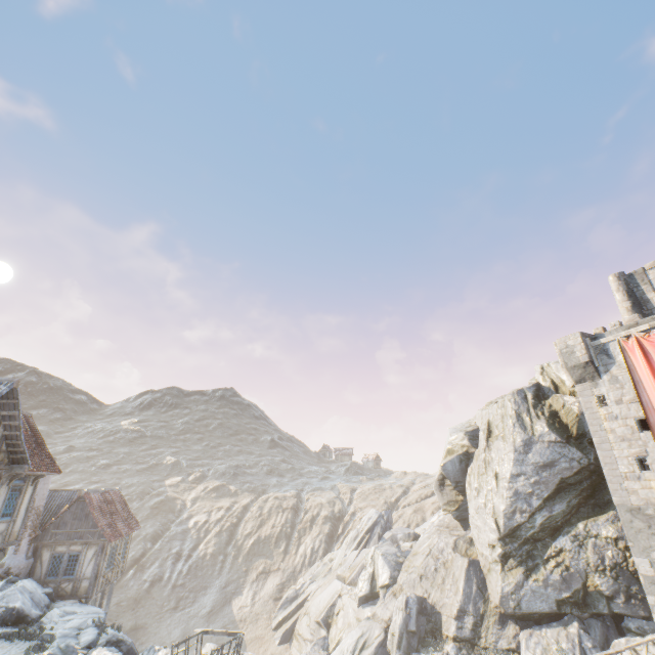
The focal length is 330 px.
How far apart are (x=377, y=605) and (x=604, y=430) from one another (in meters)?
23.9

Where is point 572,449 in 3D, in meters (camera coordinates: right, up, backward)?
(15.57, -7.77, -20.80)

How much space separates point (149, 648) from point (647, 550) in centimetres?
2308

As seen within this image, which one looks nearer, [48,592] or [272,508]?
[48,592]

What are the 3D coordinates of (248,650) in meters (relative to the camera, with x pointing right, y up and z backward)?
(-7.78, -31.67, -32.12)

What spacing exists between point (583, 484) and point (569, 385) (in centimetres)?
665

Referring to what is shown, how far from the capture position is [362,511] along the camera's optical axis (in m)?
55.3

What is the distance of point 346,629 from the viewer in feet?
95.7

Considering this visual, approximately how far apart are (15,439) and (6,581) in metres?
13.1

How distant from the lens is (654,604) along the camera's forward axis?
15.4 metres

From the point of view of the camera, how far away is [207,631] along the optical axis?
11.9 metres

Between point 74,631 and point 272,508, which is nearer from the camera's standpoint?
point 74,631

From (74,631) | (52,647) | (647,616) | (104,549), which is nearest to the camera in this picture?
(52,647)

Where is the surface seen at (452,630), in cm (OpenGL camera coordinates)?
(864, -2092, -2258)

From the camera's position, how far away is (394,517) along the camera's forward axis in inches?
1981

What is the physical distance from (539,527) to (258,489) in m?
60.0

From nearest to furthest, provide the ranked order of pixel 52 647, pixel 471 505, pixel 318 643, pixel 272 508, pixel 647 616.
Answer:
pixel 52 647 < pixel 647 616 < pixel 471 505 < pixel 318 643 < pixel 272 508

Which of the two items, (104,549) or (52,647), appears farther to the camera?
(104,549)

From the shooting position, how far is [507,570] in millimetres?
21359

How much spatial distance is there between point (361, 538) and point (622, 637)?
26.1 meters

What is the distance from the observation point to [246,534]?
5112cm

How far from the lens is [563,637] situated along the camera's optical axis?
18188 millimetres

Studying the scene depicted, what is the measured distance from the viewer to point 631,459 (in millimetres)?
17047
